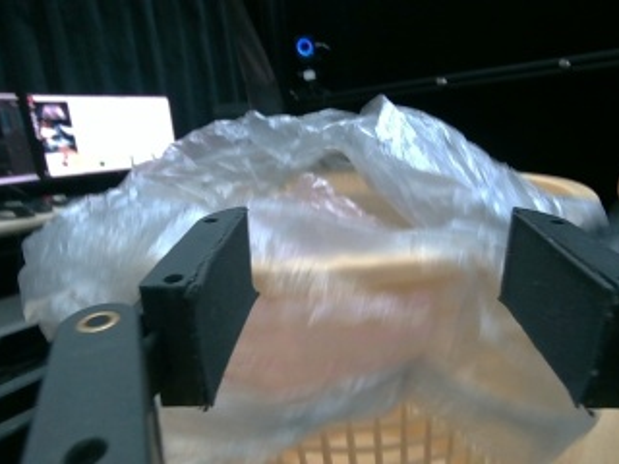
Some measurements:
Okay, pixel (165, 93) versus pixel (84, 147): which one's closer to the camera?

Pixel (84, 147)

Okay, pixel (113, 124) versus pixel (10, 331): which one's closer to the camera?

Pixel (10, 331)

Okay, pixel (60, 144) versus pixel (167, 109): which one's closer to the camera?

Pixel (60, 144)

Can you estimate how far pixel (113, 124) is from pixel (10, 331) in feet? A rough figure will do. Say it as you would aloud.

Three feet

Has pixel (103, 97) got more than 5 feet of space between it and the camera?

Yes

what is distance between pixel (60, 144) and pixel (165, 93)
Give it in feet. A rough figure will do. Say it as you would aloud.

Two feet

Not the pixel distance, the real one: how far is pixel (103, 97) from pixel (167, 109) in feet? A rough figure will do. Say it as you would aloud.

One foot

